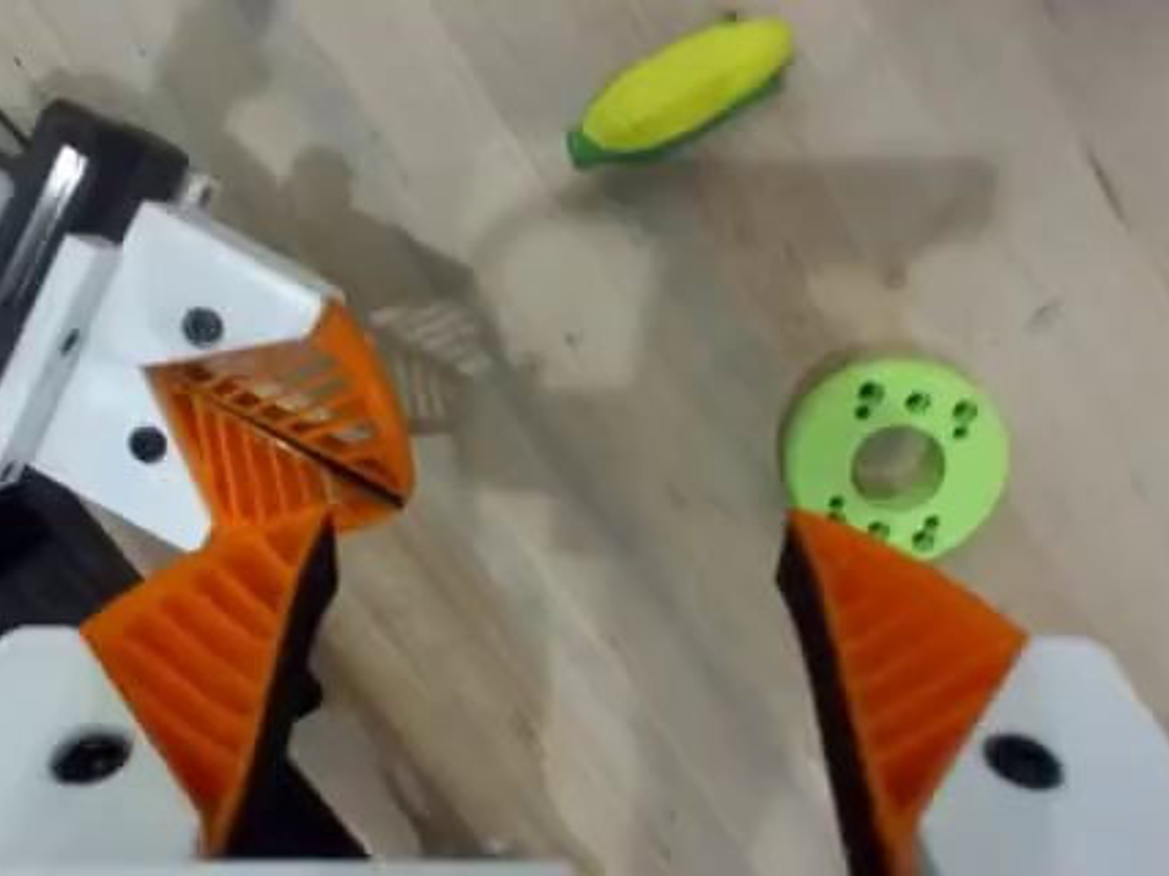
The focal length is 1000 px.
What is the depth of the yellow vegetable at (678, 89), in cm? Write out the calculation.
Physical size ≈ 3.4 cm
Edges: (657, 52), (703, 132)
Size in pixels = sqrt((703 - 657)^2 + (132 - 52)^2) = 92 px
Depth = focal length * physical size / size in pixels = 1000 * 3.4 / 92 = 37.0 cm
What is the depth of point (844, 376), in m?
0.405
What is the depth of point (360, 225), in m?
0.425
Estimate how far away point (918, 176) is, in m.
0.395
